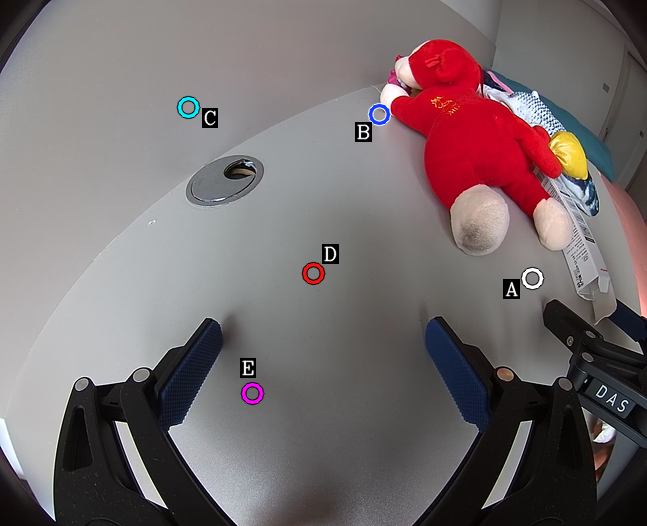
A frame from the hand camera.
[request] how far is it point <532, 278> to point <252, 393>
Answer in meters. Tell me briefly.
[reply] Point <252, 393> lies at a distance from point <532, 278> of about 0.180 meters.
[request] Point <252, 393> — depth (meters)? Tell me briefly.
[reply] The estimated depth of point <252, 393> from the camera is 0.097 meters.
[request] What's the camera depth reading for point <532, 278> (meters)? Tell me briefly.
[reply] In camera coordinates, point <532, 278> has a depth of 0.124 meters.
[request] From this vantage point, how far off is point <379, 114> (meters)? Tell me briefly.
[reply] Point <379, 114> has a depth from the camera of 0.244 meters.
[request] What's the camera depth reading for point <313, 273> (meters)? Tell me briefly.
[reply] Measured from the camera, point <313, 273> is 0.130 meters away.
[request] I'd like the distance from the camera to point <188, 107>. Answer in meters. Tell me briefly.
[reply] From the viewpoint of this photo, point <188, 107> is 0.137 meters away.
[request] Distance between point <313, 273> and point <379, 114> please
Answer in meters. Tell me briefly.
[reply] The real-world distance between point <313, 273> and point <379, 114> is approximately 0.215 meters.
